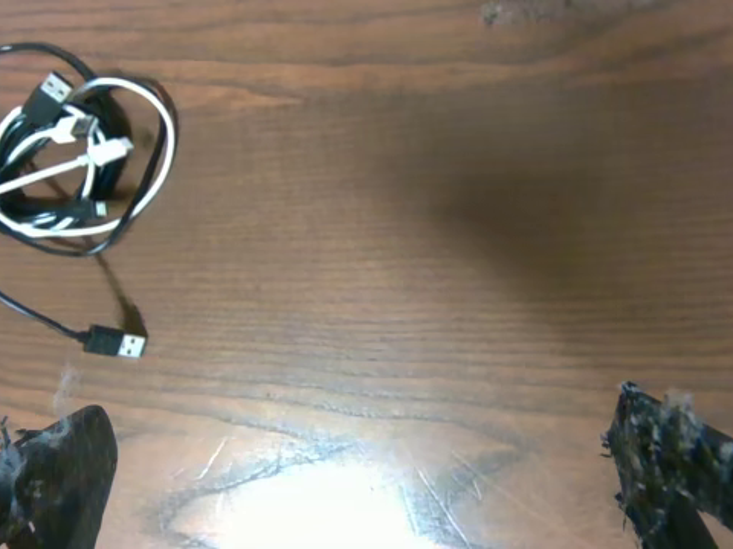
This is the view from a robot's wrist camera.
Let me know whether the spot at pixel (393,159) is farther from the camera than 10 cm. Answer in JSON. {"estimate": true}
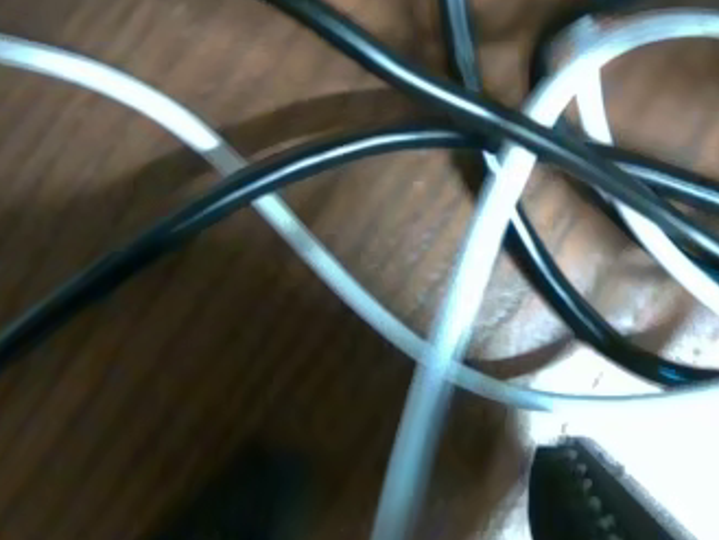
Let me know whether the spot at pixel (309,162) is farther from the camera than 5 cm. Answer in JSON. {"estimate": true}
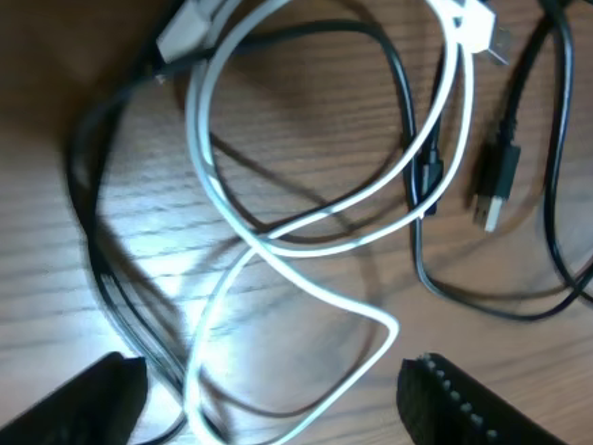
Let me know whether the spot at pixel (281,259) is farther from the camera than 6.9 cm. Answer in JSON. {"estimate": true}
